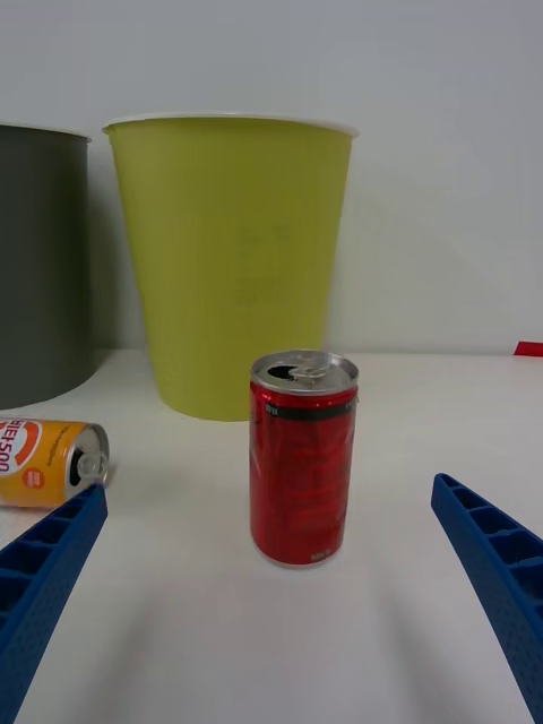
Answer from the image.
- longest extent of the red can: 11.3 cm
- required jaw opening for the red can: 5.1 cm
